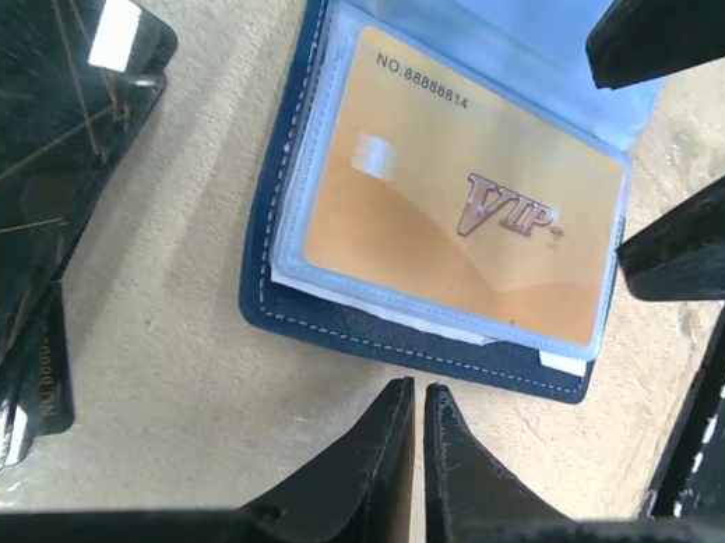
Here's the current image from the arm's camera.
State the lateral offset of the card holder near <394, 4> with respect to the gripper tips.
left: 0.5 centimetres
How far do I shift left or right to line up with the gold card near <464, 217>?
right: 1.1 centimetres
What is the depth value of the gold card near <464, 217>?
14.3 centimetres
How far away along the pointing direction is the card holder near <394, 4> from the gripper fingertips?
6.0 centimetres
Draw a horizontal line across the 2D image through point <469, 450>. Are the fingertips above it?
yes
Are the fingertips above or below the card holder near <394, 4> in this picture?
below
